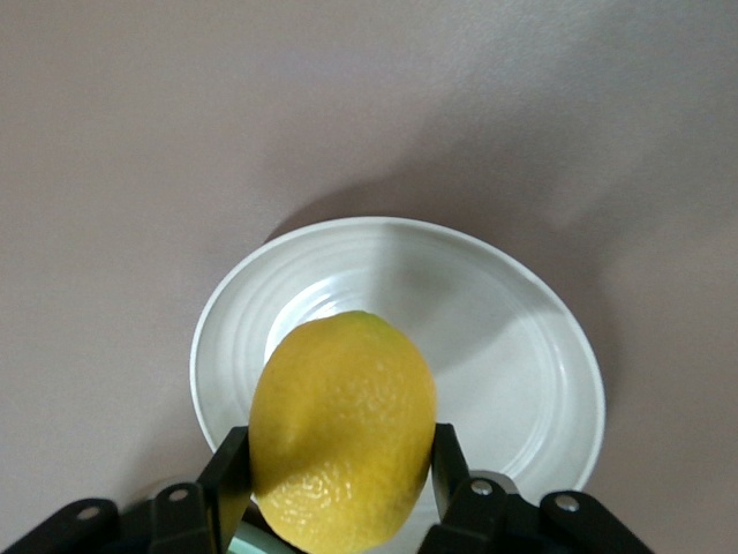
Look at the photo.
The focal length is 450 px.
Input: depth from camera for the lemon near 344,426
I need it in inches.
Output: Approximately 4.9 in.
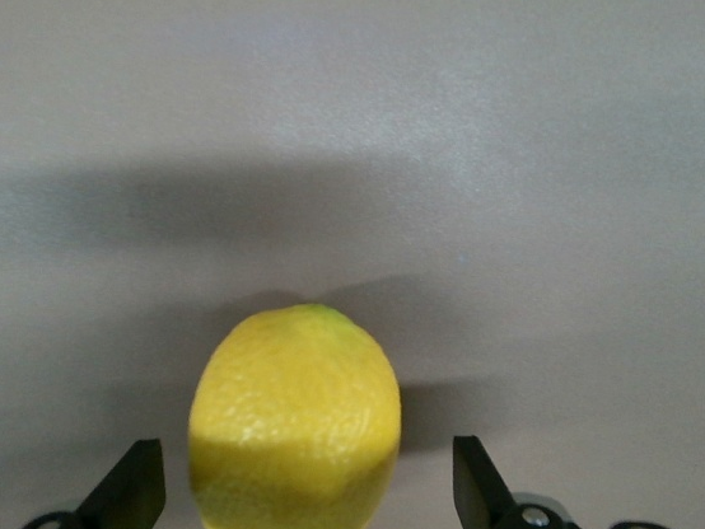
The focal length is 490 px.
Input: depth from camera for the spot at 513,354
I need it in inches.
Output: Approximately 7.3 in.
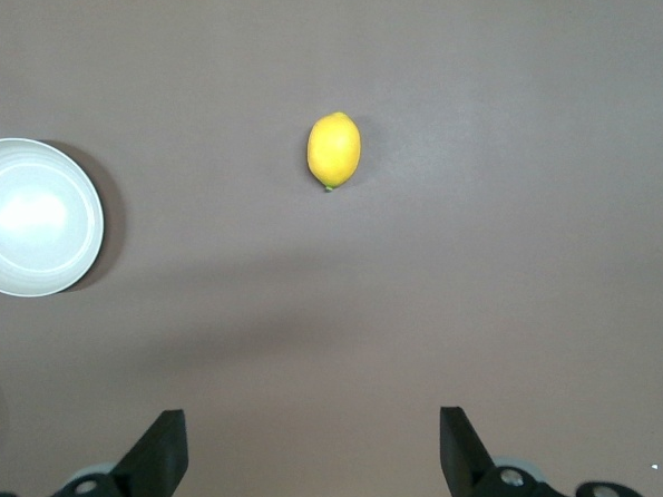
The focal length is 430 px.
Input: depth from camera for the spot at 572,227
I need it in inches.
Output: Approximately 22.4 in.
